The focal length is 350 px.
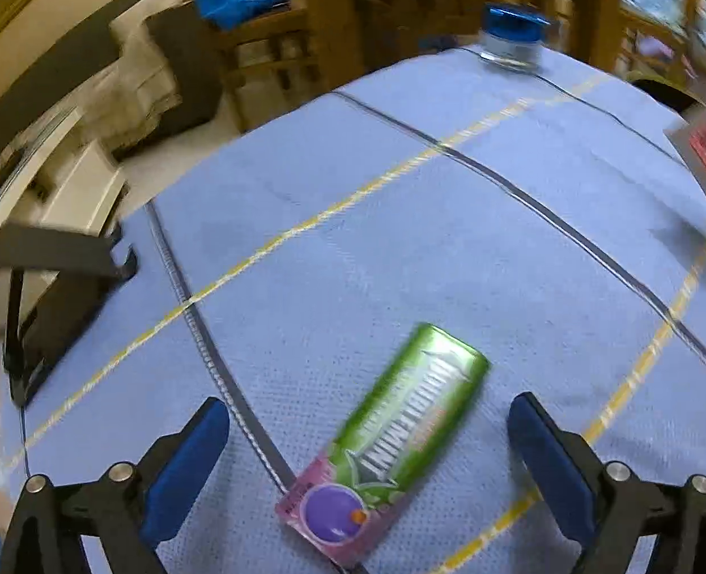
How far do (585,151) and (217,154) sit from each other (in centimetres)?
25.4

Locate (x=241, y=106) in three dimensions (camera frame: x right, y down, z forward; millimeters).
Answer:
(-407, -655, 1092)

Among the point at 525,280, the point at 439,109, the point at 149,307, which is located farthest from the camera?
the point at 439,109

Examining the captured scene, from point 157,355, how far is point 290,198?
4.20 inches

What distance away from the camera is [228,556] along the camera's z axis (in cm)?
9.1

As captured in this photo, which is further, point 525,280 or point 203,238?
point 203,238

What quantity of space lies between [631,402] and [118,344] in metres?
0.236

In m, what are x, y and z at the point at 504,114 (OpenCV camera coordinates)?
(0.102, -0.120, 0.201)

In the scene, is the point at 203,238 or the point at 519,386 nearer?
the point at 519,386

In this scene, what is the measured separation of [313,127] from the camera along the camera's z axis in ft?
0.728

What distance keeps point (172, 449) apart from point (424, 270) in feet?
0.375

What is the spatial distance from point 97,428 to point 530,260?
0.219m

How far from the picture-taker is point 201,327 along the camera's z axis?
0.147 metres

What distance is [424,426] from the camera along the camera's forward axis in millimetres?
91

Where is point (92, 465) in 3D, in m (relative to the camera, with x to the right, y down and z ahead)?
(-0.128, 0.084, 0.116)

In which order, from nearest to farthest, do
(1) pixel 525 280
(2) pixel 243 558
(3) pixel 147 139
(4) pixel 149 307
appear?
(2) pixel 243 558
(1) pixel 525 280
(4) pixel 149 307
(3) pixel 147 139

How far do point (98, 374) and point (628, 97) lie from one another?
461mm

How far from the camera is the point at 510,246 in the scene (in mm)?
142

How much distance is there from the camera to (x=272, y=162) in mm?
208

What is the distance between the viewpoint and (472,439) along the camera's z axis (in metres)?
0.102

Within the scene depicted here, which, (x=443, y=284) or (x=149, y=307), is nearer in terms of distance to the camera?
(x=443, y=284)

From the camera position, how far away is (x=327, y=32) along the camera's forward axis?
1.946ft

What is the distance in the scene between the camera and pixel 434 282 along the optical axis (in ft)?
0.455
